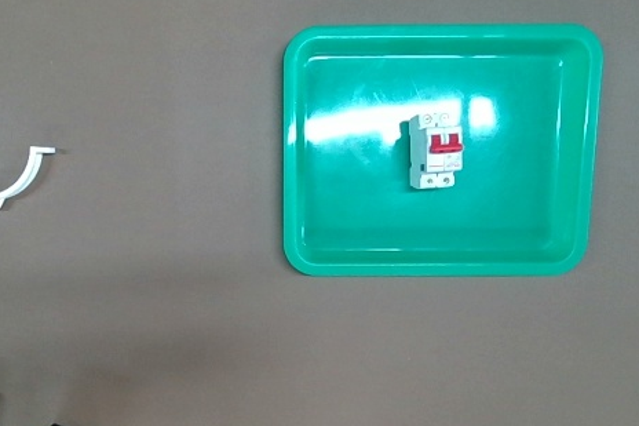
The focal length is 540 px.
Operator: Is the green tray located at (521, 84)'s width bigger than 70cm?
Robot: no
